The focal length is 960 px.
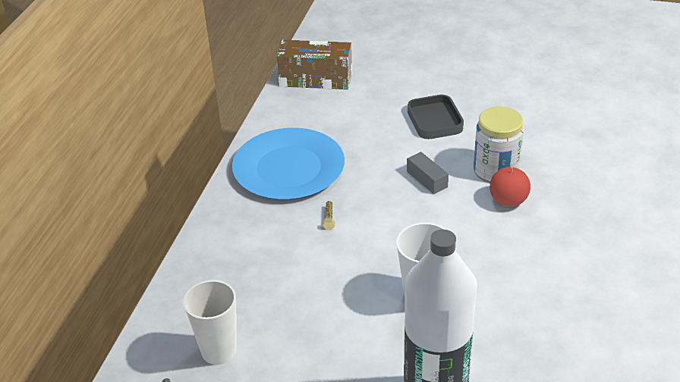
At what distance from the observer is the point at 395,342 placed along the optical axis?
141.0 centimetres

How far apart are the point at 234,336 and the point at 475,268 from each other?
40.2 centimetres

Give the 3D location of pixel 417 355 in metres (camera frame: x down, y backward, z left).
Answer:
(0.209, -1.218, -0.098)

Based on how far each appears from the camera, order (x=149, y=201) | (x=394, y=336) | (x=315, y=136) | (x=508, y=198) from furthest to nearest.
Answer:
(x=149, y=201), (x=315, y=136), (x=508, y=198), (x=394, y=336)

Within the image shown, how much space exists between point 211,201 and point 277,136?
0.647ft

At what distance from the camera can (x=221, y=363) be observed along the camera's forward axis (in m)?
1.389

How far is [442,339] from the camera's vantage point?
3.874ft

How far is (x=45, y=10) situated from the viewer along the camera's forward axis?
1766mm

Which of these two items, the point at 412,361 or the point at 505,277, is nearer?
the point at 412,361

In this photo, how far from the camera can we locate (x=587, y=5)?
211.6 cm

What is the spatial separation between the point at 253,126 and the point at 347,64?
22.3 centimetres

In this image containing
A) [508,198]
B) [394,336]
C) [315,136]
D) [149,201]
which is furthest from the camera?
[149,201]

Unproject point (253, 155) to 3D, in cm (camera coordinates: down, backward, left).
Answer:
(-6.4, -174.0, 15.8)

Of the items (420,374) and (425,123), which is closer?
(420,374)

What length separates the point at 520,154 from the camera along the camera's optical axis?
165.5cm

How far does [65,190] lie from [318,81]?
1.828 feet

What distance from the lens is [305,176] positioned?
5.571ft

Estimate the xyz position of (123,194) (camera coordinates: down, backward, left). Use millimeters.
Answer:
(8, -2193, 496)

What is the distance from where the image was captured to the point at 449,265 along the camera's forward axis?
113.4 centimetres

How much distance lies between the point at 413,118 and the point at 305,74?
247 mm

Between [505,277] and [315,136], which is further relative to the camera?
[315,136]

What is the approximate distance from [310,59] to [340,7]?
0.327m

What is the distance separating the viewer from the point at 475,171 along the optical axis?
5.538 feet
